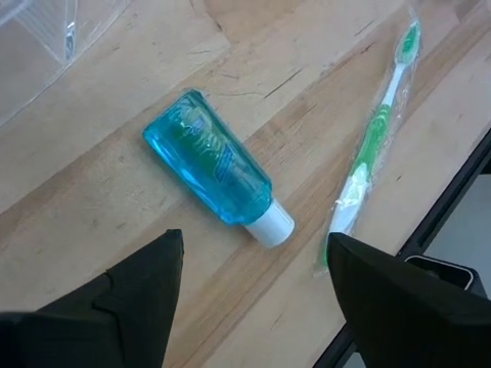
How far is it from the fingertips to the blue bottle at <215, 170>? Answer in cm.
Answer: roughly 5.9 centimetres
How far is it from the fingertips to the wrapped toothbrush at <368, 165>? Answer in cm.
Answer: roughly 13.9 centimetres
